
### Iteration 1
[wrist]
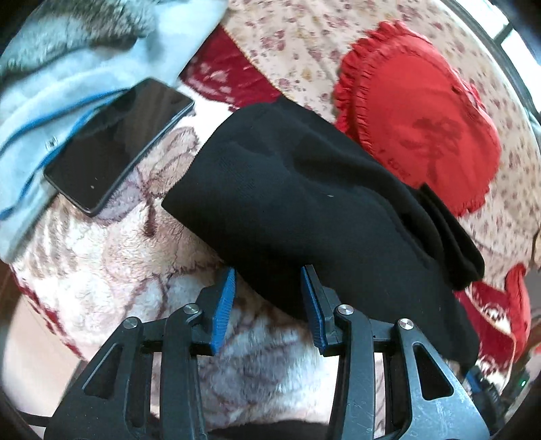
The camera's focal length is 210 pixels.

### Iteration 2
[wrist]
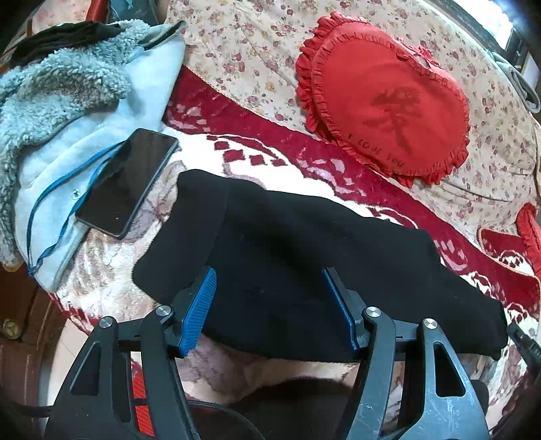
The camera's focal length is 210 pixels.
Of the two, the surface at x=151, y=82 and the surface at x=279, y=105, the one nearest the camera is the surface at x=151, y=82.
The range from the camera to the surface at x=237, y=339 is 0.117 meters.
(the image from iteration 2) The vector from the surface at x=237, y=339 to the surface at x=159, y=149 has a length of 0.245 meters.
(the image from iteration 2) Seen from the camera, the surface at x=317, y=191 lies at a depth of 0.243 meters.
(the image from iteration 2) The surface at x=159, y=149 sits 0.238 meters from the camera.
